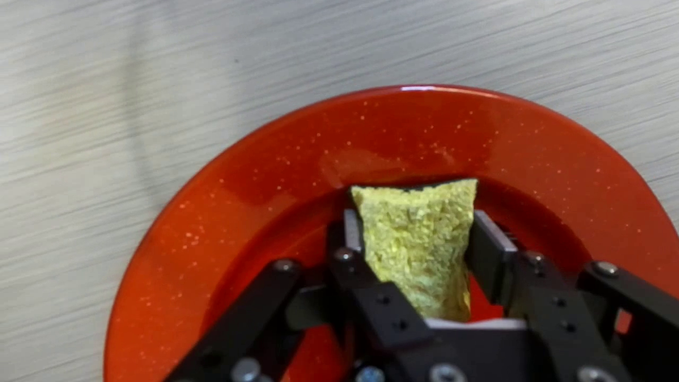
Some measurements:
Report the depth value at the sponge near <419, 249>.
0.153 meters.
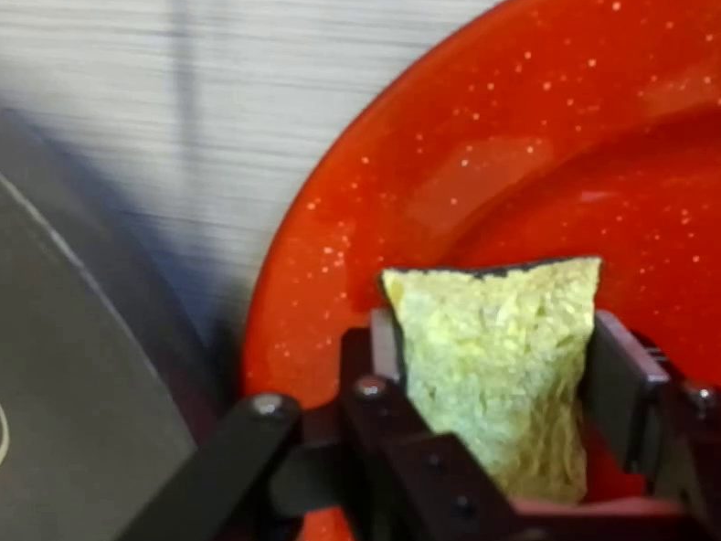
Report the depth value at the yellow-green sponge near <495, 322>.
0.154 meters.
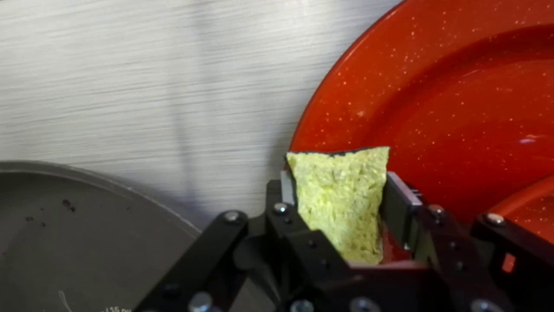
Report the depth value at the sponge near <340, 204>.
0.152 meters.
